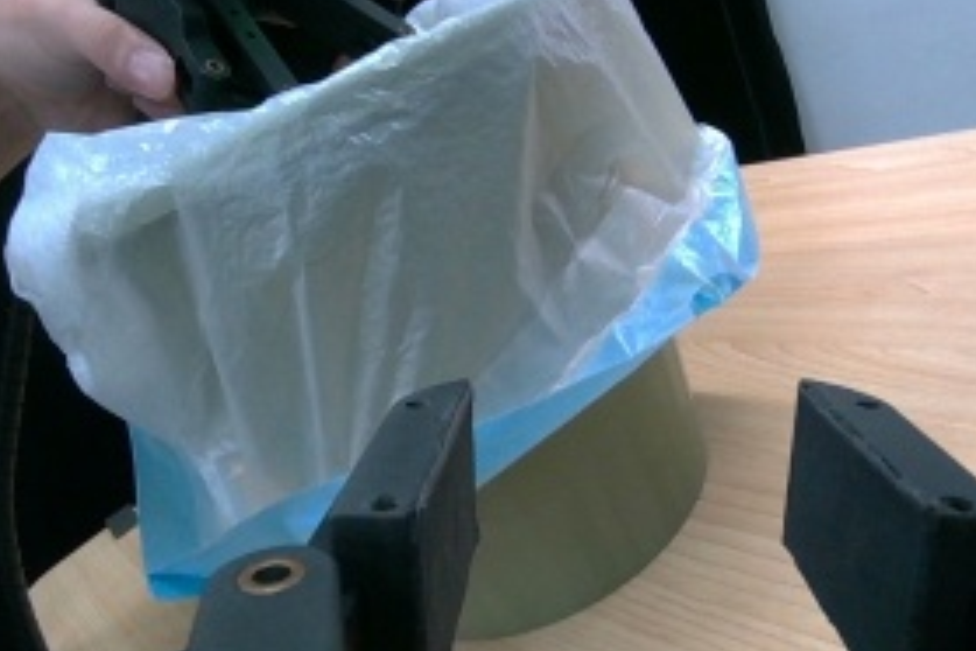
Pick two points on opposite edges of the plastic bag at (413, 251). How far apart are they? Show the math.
Actual size ≈ 23.1 cm
Endpoints: (79, 383), (714, 133)
Size in pixels = √((714 - 79)² + (383 - 133)²) = 682 px
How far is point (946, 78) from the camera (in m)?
1.693
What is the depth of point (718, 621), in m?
0.257
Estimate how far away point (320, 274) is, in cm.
19.7
